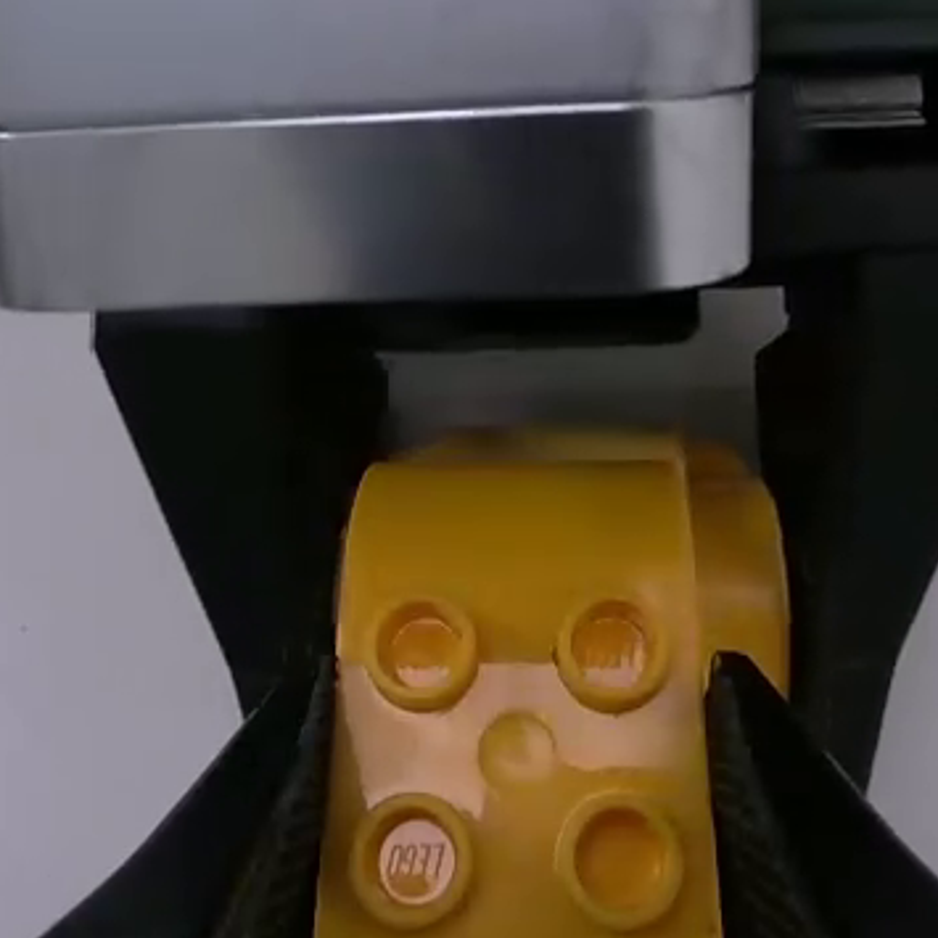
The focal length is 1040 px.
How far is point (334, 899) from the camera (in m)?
0.08
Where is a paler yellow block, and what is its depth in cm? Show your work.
Pixel: (548, 585)
Edge pixels: (338, 687), (702, 713)
Apparent size = √((702 − 338)² + (713 − 687)²) = 365 px
Actual size ≈ 3.1 cm
Depth = focal length × actual size ÷ apparent size = 1040 × 3.1 ÷ 365 = 8.8 cm
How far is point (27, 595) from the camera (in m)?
0.17
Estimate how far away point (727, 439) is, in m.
0.17
